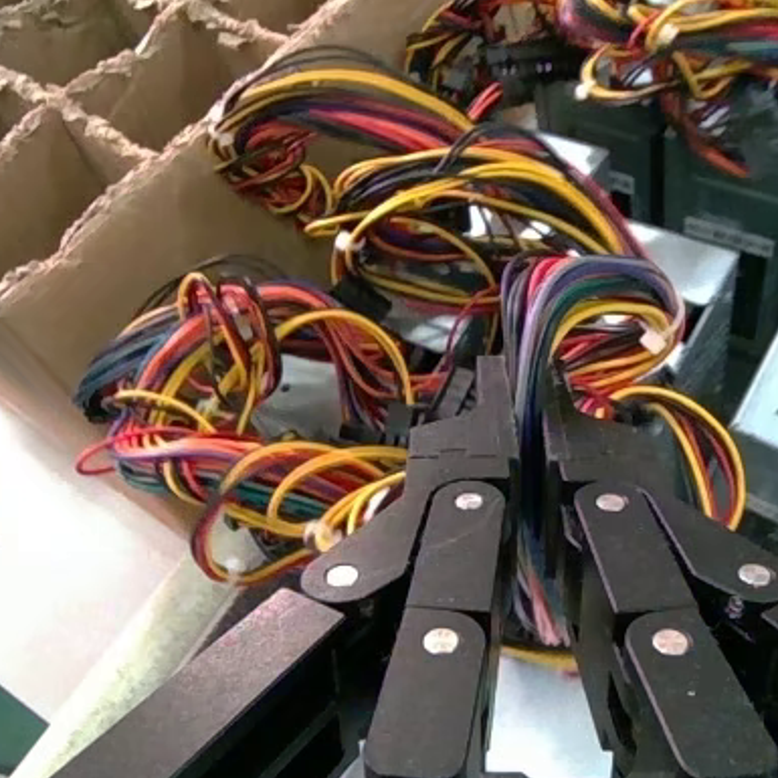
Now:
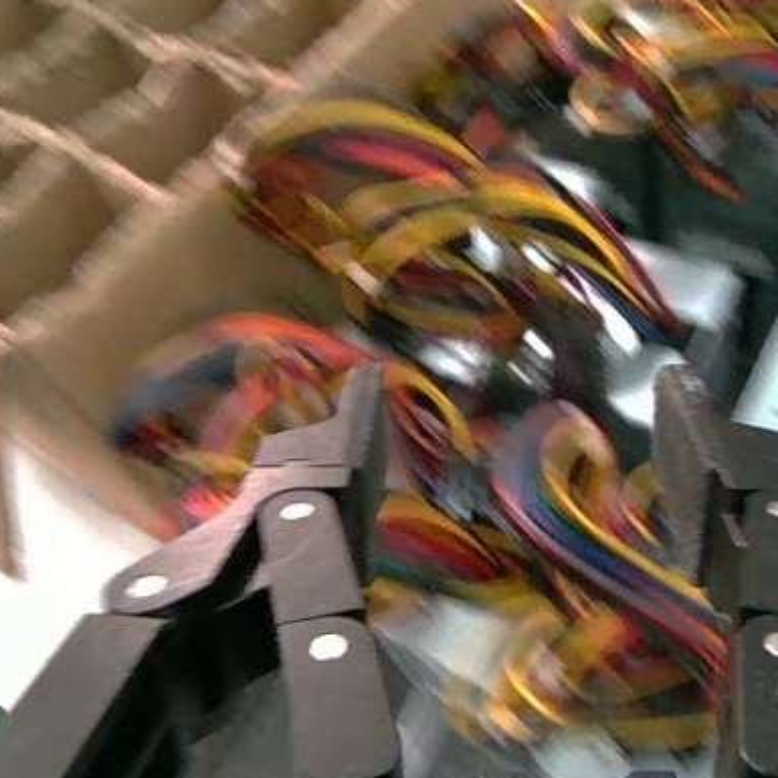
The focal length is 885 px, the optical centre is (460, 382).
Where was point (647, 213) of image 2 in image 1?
[652, 192]
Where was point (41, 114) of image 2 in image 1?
[25, 63]
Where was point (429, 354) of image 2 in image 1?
[406, 323]
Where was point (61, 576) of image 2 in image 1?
[39, 540]
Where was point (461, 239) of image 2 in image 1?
[452, 210]
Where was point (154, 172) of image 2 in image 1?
[140, 129]
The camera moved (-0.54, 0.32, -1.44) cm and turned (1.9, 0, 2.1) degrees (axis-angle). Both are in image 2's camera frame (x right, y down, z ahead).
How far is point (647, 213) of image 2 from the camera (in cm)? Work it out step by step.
Match in image 1: (652, 192)
Lens distortion: small
Corrected for the turn = (652, 192) rotated by (-1.9, 0, -2.1) degrees = (644, 216)
Shift in x = 644 - 647 = -3 px, too small to triangulate
Depth by eye ≈ 44.1 cm
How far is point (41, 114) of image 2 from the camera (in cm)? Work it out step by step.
Match in image 1: (25, 63)
Lens distortion: small
Corrected for the turn = (25, 63) rotated by (-1.9, 0, -2.1) degrees = (19, 112)
Shift in x = 19 - 41 = -22 px
Pixels from centre = 19 - 460 = -441 px
Depth = (focal length · move right - pixels from centre · move ahead) / shift = (885 · (-0.54) - (-441) · (-1.44)) / (-22) = (-477.9 - 635.04) / (-22) = -1112.94 / (-22) = 50.6 cm
